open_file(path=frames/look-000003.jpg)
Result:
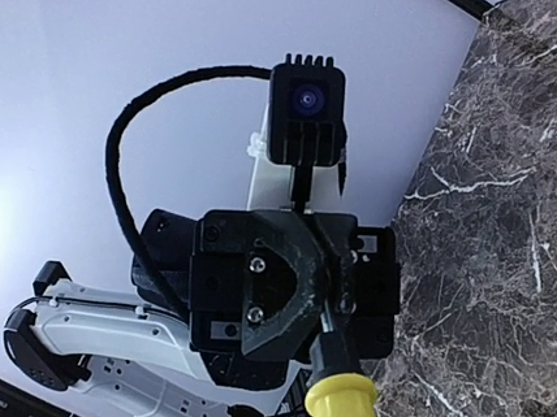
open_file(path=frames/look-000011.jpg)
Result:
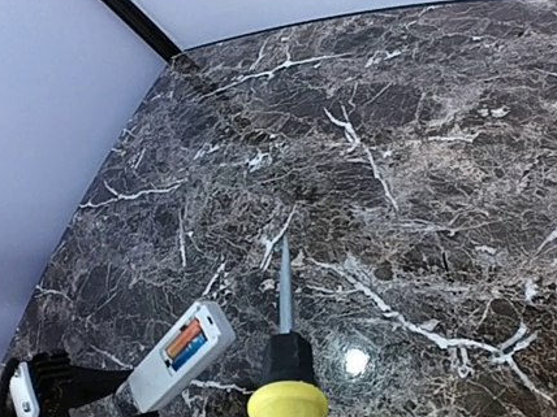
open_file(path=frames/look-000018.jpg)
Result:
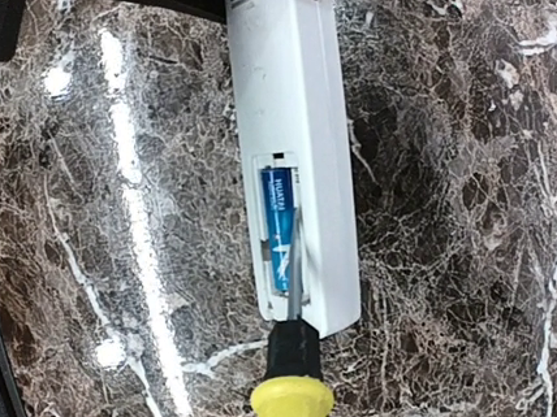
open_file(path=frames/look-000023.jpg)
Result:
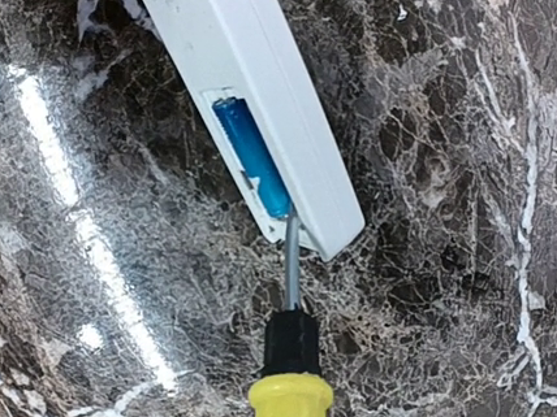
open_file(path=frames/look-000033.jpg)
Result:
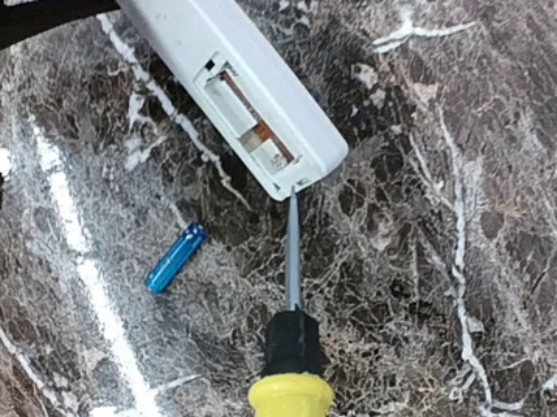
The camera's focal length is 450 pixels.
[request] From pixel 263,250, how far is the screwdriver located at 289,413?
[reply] Approx. 15.5cm.
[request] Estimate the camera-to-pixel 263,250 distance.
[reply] Approx. 23.6cm.
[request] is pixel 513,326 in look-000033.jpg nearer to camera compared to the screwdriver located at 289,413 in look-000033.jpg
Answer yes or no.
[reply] No.
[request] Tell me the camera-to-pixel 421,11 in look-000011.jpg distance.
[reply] Approx. 48.1cm.
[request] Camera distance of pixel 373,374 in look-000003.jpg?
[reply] Approx. 52.3cm.
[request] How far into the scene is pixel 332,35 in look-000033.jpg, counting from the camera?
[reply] Approx. 24.2cm.
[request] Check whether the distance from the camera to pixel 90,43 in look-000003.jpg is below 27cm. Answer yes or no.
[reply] No.
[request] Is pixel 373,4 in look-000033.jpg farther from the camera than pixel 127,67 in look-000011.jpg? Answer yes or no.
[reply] No.
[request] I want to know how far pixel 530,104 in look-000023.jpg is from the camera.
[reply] Approx. 16.5cm.
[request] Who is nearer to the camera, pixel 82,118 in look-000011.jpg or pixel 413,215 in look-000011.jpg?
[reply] Pixel 413,215 in look-000011.jpg.
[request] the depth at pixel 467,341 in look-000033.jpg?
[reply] Approx. 23.4cm.
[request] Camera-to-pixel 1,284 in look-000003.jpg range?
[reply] Approx. 68.8cm.
